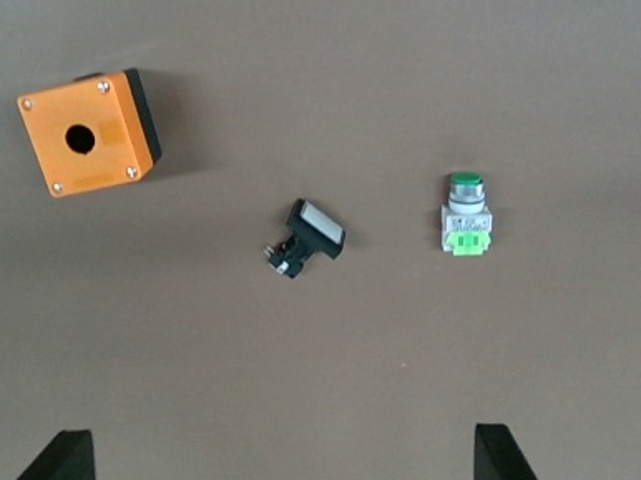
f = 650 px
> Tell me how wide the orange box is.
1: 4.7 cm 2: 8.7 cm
2
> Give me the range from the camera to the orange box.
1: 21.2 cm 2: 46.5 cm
2
